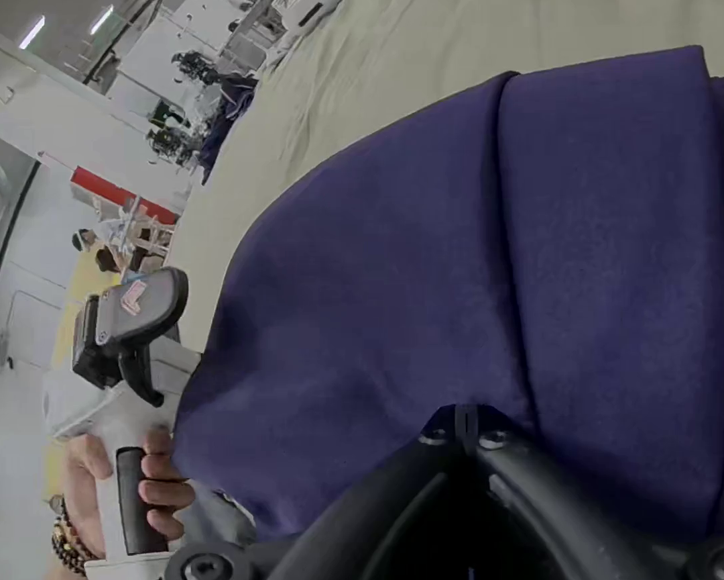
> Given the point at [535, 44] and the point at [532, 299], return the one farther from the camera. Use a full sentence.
Depth comparison of the point at [535, 44] and the point at [532, 299]: the farther is the point at [535, 44].
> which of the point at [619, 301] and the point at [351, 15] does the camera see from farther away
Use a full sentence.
Ranking the point at [619, 301] and the point at [351, 15] by depth, the farther comes out as the point at [351, 15].
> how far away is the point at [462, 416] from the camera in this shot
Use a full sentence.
The distance from the camera to the point at [462, 416] comes out to 9.6 cm.
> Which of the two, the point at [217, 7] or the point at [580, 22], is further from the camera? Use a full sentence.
Depth comparison of the point at [217, 7] and the point at [580, 22]: the farther is the point at [217, 7].
